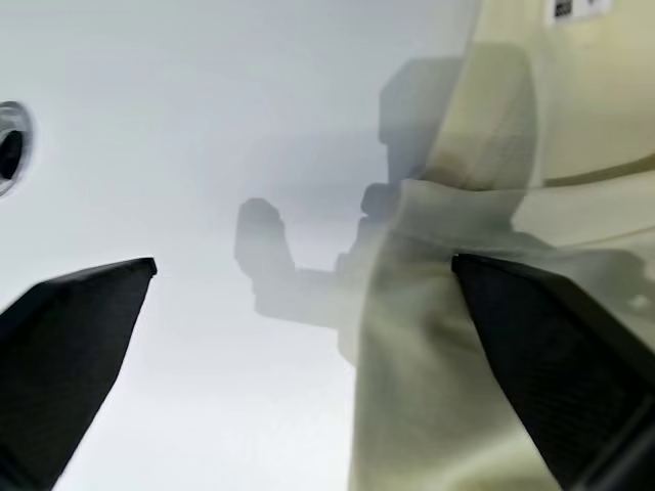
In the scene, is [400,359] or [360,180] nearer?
[400,359]

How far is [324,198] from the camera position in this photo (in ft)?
0.43

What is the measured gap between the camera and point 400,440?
8.8 cm

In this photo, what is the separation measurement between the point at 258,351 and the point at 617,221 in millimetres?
133

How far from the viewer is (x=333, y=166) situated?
13.1cm

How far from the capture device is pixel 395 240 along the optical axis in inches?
4.06

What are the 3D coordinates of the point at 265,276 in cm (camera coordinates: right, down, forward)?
(-2.8, 0.8, 13.9)

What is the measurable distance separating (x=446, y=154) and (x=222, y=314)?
0.12m

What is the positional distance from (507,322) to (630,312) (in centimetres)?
4.7

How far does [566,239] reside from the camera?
0.09m

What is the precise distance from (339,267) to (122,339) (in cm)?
7.7

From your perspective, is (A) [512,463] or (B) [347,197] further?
(B) [347,197]

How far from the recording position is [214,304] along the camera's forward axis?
14.6cm

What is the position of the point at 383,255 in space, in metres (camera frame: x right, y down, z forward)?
(0.019, -0.002, 0.105)

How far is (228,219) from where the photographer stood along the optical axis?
14.6 centimetres

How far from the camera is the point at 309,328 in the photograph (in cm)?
13.1

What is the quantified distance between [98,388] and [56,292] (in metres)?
0.03

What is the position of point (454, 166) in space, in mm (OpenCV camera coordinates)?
(42, -31, 102)

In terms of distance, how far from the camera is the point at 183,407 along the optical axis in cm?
14.7
